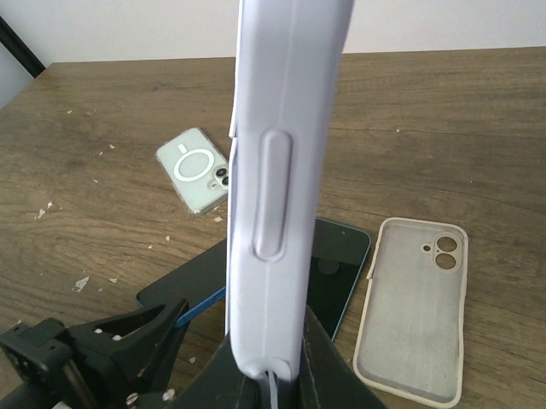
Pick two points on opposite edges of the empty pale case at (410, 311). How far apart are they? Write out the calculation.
Physical span ~ 7.8 cm
Edge pixels: (364, 306), (463, 318)
Span in the image = sqrt((463 - 364)**2 + (318 - 306)**2) = 100 px
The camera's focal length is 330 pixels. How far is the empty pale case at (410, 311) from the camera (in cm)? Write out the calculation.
Depth = focal length * physical span / span in the image = 330 * 7.8 / 100 = 25.7 cm
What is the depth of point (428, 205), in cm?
33.2
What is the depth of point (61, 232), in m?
0.441
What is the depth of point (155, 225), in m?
0.407
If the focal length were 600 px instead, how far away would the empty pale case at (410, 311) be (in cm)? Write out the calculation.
Depth = focal length * physical span / span in the image = 600 * 7.8 / 100 = 46.8 cm
